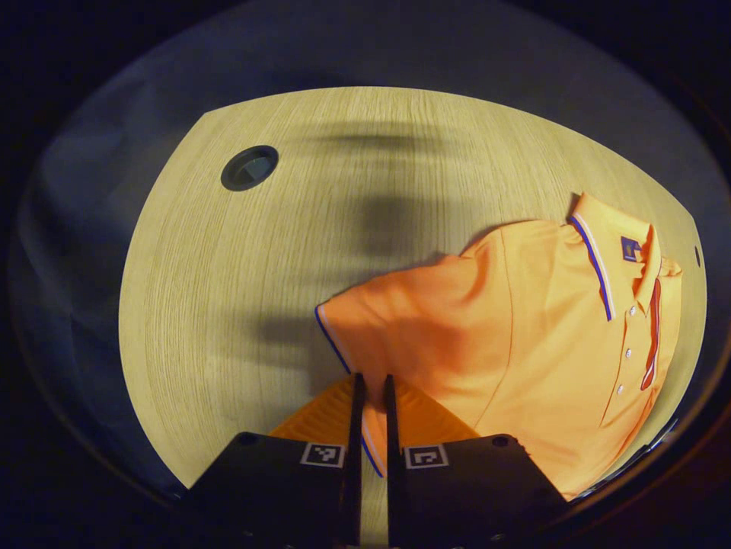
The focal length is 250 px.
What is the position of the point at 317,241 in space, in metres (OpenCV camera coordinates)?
(-0.033, -0.026, 0.164)

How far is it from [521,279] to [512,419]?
11.9cm

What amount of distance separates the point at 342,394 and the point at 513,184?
21.3 cm

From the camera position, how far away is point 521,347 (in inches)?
5.34

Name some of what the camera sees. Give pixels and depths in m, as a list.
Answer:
- wooden table [253, 267]: 0.163 m
- orange shirt [559, 343]: 0.134 m

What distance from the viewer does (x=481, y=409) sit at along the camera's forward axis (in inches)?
5.04

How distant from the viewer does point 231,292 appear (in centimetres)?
16.0

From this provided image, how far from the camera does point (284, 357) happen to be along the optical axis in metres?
0.15

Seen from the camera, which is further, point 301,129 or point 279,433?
point 301,129

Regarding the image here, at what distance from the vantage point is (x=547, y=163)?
0.550ft

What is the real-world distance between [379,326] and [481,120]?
0.25 m

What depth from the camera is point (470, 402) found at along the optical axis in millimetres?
130

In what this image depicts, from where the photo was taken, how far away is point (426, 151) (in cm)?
17.4

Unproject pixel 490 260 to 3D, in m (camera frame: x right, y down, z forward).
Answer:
(0.083, -0.011, 0.147)

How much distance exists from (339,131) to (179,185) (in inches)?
6.98

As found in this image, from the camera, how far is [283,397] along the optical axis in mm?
144

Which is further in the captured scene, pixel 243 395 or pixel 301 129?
pixel 301 129

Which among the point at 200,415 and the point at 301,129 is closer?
the point at 200,415
